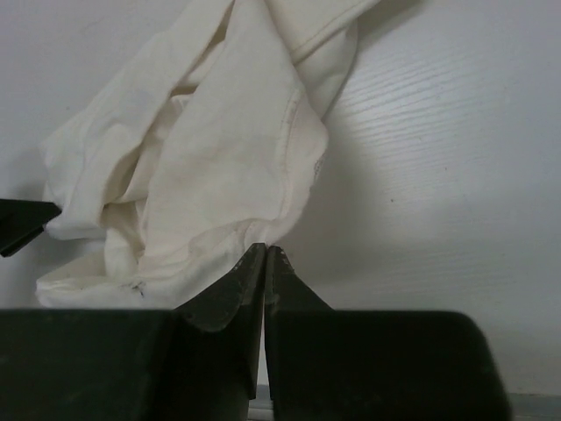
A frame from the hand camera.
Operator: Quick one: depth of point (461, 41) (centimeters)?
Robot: The camera is separated from point (461, 41) by 21.8cm.
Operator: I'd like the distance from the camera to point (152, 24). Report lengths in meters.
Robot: The distance from the camera to point (152, 24) is 0.322m.
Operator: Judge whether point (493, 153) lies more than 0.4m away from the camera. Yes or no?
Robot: no
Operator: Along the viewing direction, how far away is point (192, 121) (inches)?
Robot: Along the camera's viewing axis, point (192, 121) is 9.8in out.
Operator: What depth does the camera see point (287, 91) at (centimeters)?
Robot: From the viewpoint of this photo, point (287, 91) is 21.0cm away.
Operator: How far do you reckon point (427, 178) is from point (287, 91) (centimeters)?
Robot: The 3D distance between point (427, 178) and point (287, 91) comes to 10.9cm.
